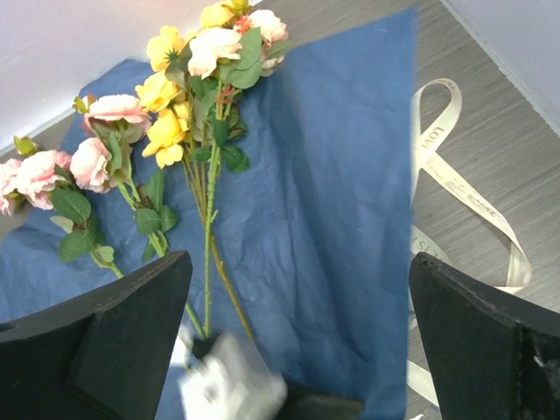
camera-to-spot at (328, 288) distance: 0.38 m
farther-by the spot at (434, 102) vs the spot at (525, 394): 0.36 m
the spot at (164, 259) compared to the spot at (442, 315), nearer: the spot at (442, 315)
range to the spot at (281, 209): 0.44 m
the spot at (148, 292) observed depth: 0.11 m
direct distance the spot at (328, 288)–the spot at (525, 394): 0.32 m
